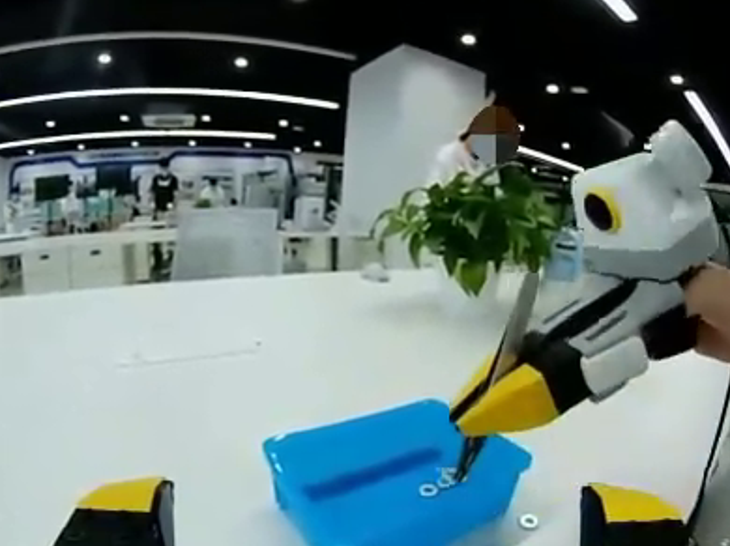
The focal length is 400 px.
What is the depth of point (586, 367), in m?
0.162
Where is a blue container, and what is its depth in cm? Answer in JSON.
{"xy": [349, 477], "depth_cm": 30.1}
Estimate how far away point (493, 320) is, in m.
0.819
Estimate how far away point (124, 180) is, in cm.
428.2
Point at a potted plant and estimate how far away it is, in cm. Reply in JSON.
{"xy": [485, 221], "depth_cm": 73.1}
